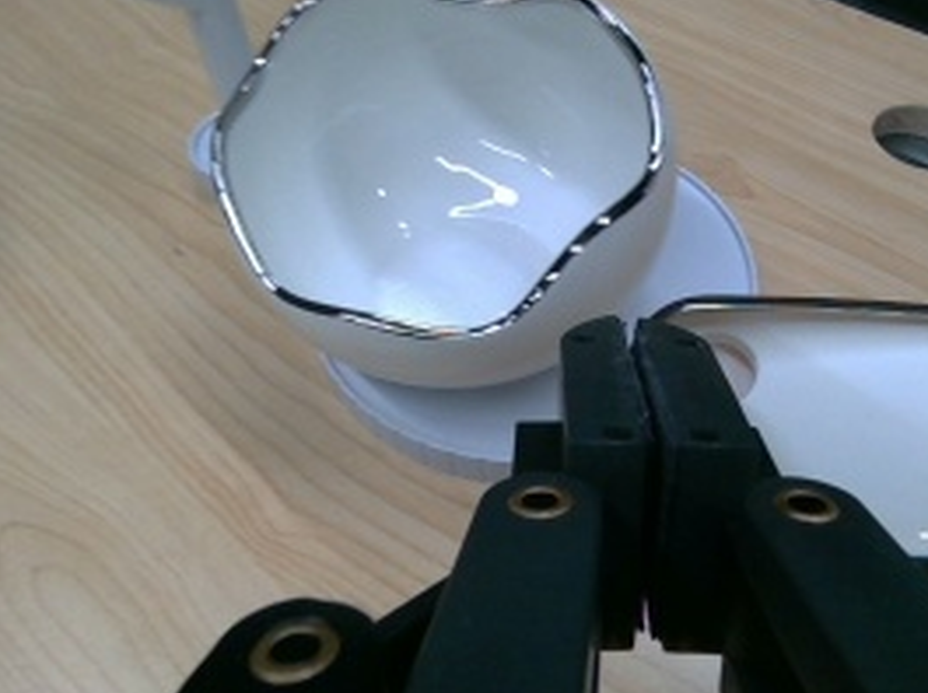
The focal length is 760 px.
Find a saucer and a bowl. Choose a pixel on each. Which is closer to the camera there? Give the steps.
Saucer: pixel (449, 425), depth ≈ 24.9 cm
Bowl: pixel (446, 162), depth ≈ 27.7 cm
Compare the depths: 24.9 < 27.7
Closer to the camera: saucer
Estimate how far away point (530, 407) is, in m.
0.252
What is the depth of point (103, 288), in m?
0.301
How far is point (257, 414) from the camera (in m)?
0.267
